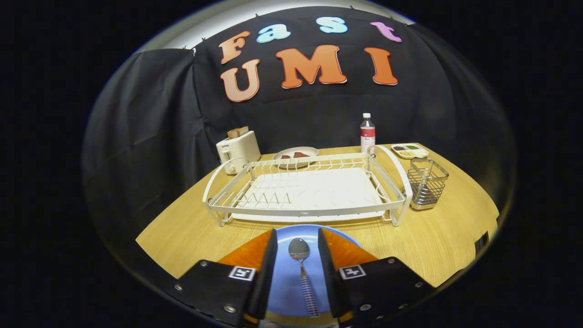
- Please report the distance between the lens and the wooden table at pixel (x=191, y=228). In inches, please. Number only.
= 11.5
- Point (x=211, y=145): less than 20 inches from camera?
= no
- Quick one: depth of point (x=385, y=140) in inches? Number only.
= 27.7
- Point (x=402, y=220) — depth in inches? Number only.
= 9.0
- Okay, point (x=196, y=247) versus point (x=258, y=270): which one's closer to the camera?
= point (x=258, y=270)
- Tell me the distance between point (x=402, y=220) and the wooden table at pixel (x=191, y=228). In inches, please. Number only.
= 19.6
